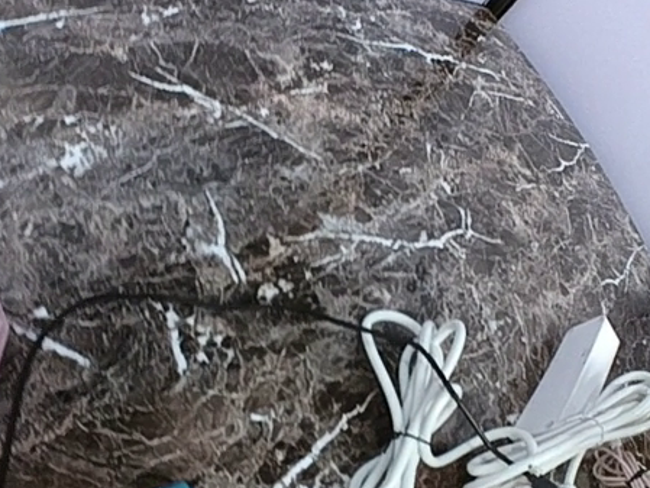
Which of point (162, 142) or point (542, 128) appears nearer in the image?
point (162, 142)

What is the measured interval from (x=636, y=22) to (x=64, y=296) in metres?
0.846

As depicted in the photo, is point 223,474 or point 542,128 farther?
point 542,128

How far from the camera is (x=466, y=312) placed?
39.8cm

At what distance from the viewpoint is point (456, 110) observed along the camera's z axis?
54.1 centimetres

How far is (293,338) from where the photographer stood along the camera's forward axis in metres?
0.316

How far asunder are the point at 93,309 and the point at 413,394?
0.661 ft

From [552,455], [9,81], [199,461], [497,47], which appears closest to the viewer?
[199,461]

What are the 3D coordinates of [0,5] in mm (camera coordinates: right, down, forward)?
(-274, -215, 333)

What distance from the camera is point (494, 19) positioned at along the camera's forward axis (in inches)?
29.98

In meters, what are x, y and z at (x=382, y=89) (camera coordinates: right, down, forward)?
(0.060, -0.159, 0.493)

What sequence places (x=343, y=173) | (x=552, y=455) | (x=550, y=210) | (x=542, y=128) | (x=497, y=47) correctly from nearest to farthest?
(x=552, y=455)
(x=343, y=173)
(x=550, y=210)
(x=542, y=128)
(x=497, y=47)

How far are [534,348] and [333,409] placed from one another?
21.9 cm

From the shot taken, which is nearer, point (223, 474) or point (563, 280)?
point (223, 474)

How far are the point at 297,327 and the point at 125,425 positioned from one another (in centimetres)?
12.7

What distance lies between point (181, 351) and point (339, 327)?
0.110 meters

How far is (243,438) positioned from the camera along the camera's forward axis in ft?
0.884

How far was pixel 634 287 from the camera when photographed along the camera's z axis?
1.873 feet

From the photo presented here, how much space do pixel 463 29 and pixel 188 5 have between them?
1.384 feet

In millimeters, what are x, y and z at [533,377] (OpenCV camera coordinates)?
(186, 114, 402)

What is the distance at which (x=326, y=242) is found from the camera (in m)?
0.365

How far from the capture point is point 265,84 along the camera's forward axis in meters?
0.417

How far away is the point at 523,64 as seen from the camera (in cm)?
71.7
